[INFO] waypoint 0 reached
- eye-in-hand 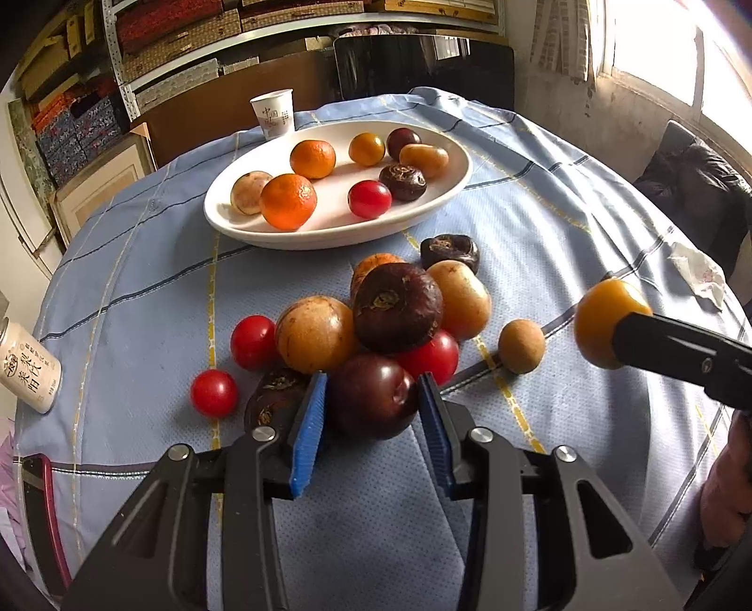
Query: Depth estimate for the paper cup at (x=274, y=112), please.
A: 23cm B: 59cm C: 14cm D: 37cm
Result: D
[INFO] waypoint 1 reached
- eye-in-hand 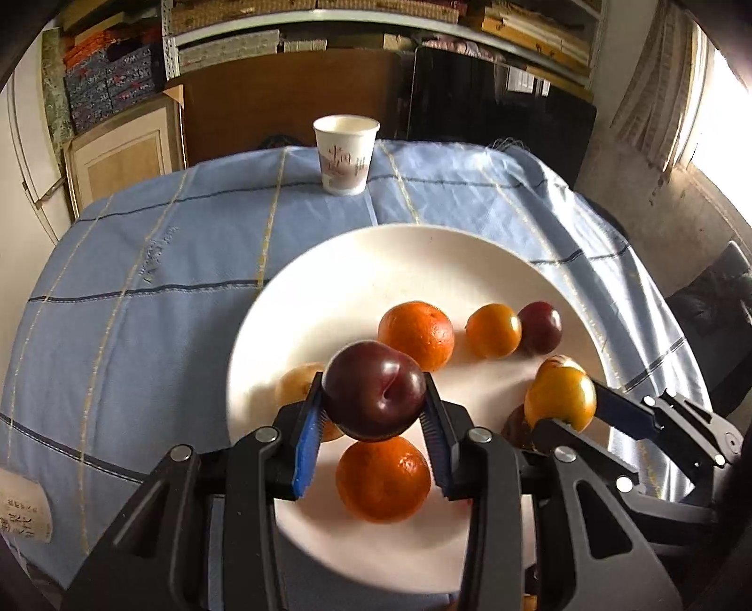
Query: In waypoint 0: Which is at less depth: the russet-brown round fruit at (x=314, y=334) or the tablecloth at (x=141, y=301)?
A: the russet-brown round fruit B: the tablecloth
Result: A
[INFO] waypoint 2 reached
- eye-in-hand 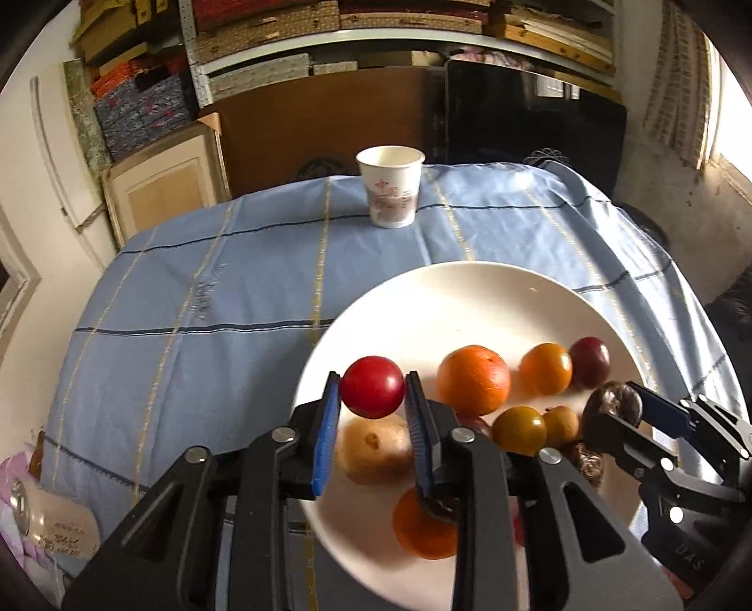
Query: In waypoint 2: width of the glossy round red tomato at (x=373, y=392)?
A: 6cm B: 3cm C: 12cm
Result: B
